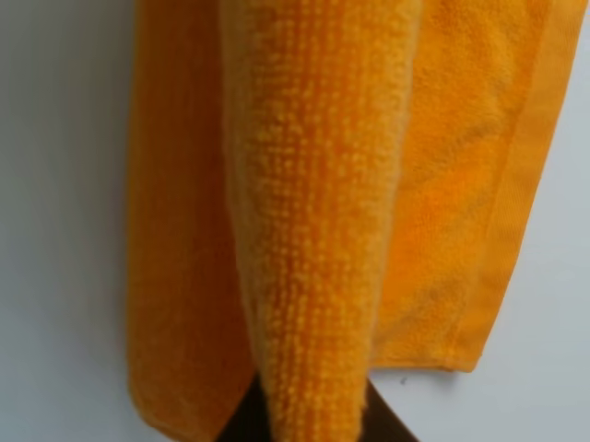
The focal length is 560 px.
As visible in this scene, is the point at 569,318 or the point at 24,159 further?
the point at 569,318

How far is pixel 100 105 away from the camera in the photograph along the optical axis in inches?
7.41

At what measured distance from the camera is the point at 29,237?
19.0 cm

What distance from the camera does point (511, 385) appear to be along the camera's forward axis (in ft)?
1.01

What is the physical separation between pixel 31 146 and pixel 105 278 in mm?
52

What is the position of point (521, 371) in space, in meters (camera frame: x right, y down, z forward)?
(0.122, 0.081, 0.308)

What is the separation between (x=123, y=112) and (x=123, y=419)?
0.12 metres

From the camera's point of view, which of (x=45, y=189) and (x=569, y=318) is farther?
(x=569, y=318)

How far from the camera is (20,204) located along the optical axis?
18.7 centimetres

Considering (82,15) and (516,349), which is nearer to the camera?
(82,15)

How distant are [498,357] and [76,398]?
208mm

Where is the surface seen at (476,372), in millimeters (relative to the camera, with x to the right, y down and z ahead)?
(93, 78, 295)

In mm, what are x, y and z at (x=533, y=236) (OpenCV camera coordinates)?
(119, 7, 286)

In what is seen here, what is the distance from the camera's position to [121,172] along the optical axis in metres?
0.20

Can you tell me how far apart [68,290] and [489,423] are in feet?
0.76

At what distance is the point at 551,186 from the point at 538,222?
0.062ft

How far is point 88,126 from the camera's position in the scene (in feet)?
0.62

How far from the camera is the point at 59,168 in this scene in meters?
0.19

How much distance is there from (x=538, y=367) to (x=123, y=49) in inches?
10.48

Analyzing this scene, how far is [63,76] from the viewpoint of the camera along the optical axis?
0.18 m

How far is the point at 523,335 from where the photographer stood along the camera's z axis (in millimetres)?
301
